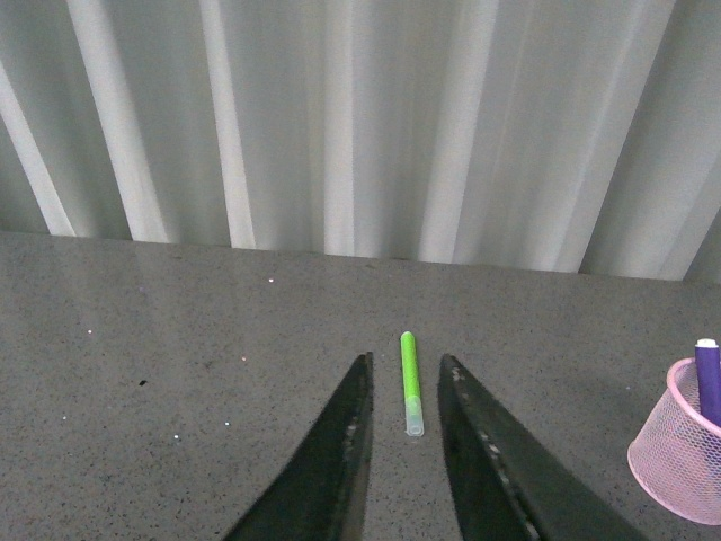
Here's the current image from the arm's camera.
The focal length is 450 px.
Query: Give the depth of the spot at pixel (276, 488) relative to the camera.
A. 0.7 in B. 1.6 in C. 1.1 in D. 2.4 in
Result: D.
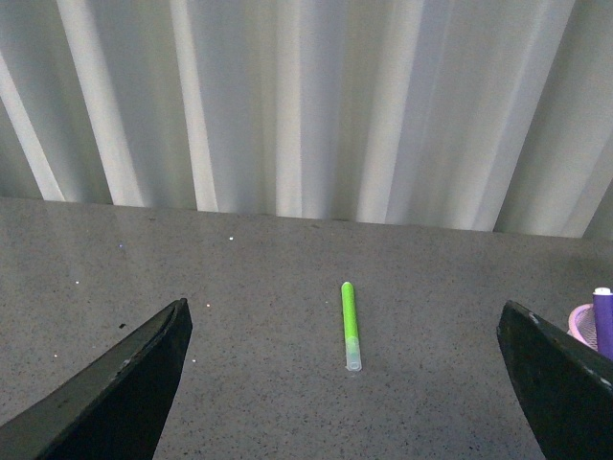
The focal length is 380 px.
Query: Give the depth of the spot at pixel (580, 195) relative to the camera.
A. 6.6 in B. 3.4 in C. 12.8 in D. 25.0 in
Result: D.
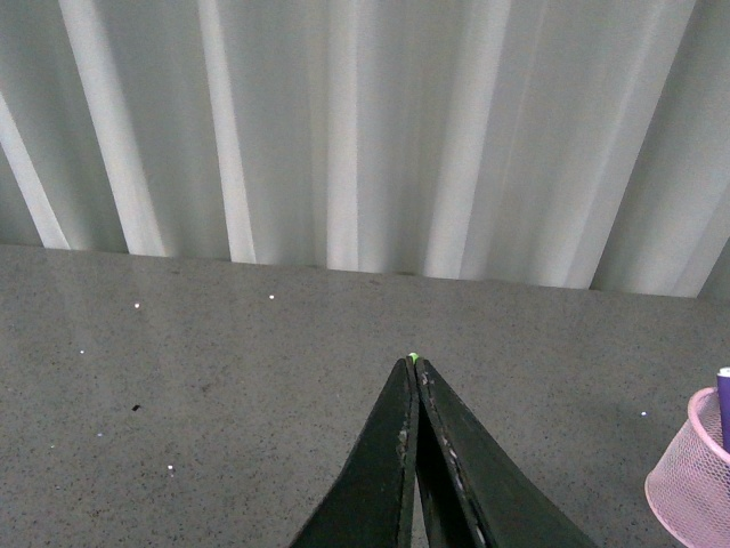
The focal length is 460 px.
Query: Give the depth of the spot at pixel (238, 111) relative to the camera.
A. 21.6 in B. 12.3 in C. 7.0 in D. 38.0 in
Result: A.
